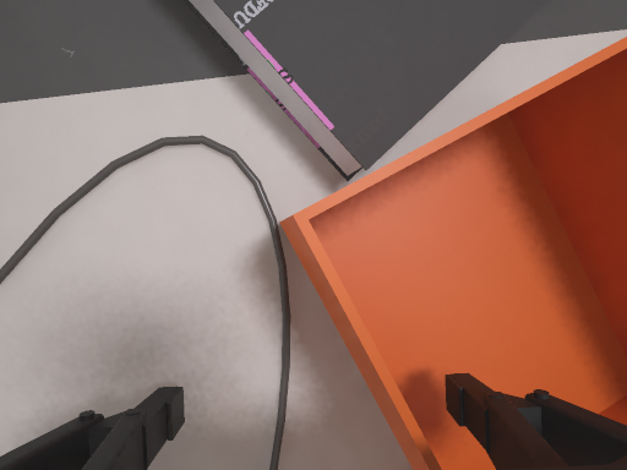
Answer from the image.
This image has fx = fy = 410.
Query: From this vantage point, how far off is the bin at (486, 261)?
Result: 0.192m or so.
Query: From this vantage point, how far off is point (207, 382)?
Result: 0.179m or so.
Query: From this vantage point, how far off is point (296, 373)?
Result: 0.184m or so.
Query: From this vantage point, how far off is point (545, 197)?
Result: 0.195m or so.
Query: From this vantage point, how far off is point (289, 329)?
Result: 0.180m or so.
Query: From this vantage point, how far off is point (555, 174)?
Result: 0.184m or so.
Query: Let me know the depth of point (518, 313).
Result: I'd say 0.194m.
